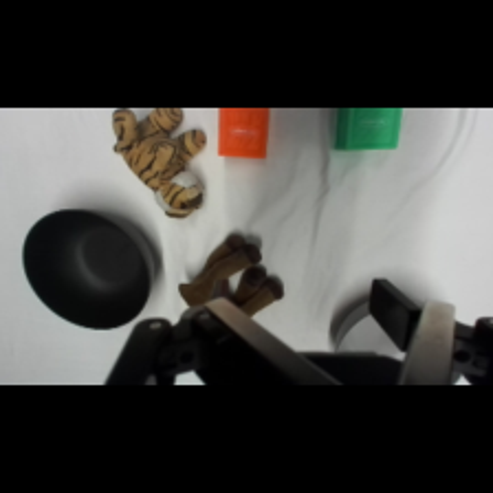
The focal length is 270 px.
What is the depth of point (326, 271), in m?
0.392
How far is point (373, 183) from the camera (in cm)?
34.9
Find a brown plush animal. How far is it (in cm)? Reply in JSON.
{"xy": [218, 276], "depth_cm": 37.3}
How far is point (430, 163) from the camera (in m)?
0.337
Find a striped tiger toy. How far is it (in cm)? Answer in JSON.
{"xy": [157, 155], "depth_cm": 30.9}
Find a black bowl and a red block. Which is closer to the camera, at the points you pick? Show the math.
Black bowl: pixel (89, 267), depth ≈ 42.1 cm
Red block: pixel (243, 133), depth ≈ 29.4 cm
Comparison: 29.4 < 42.1
Answer: red block
